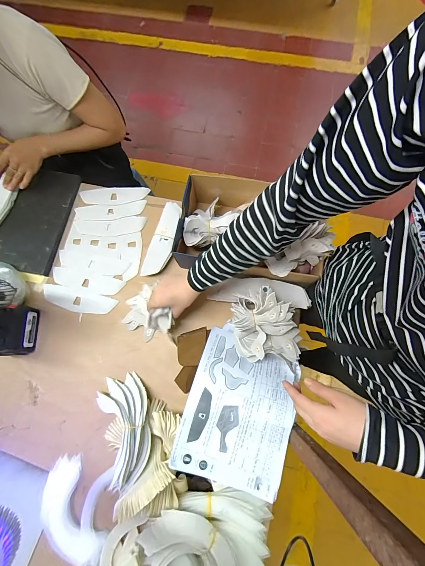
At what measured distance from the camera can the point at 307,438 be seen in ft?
1.514

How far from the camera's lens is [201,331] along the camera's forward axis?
628 mm

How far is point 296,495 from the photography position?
115.1 centimetres

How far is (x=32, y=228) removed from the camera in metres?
0.697

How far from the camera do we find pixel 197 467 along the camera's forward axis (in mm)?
494

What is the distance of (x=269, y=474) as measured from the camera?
1.607 ft

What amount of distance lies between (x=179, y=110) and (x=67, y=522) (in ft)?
6.673

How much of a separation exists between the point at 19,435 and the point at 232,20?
2683 millimetres

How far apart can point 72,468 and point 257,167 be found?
1594 mm

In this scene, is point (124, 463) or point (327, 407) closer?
point (327, 407)

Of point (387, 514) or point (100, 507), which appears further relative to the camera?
point (100, 507)

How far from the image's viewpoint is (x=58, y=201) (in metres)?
0.710

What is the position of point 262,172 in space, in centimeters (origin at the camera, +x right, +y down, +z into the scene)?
(30.2, -67.1, 157.1)

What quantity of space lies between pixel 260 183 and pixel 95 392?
0.618m

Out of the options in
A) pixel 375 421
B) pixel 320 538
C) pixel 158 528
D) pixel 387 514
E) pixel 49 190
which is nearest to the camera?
pixel 387 514

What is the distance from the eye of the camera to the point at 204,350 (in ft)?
1.889

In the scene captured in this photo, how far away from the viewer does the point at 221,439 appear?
511 millimetres

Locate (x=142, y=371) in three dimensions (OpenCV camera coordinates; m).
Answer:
(-0.167, 0.213, 0.617)

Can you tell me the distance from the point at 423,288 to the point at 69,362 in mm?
688

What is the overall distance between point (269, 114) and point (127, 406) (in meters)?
1.839

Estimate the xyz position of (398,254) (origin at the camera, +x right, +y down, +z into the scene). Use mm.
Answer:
(237, -36, 326)

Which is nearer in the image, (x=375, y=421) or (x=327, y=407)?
(x=375, y=421)

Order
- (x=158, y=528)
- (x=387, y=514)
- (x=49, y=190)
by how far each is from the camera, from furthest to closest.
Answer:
(x=49, y=190) → (x=158, y=528) → (x=387, y=514)
